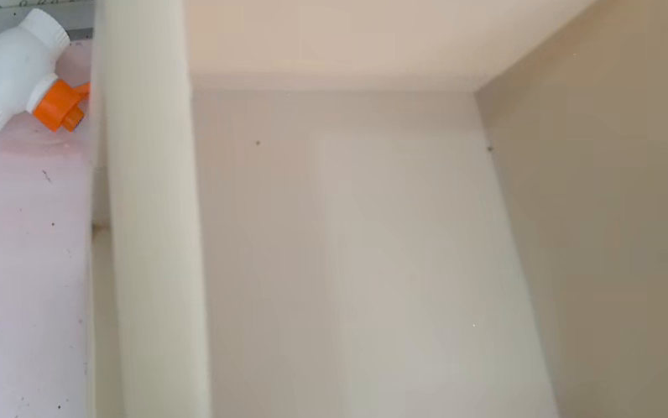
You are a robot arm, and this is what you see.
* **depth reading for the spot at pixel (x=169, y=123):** 7.2 centimetres.
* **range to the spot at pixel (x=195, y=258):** 7.2 centimetres.
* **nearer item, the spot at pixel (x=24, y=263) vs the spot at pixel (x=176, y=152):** The spot at pixel (x=176, y=152).
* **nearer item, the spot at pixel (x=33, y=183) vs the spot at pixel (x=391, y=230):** The spot at pixel (x=391, y=230).
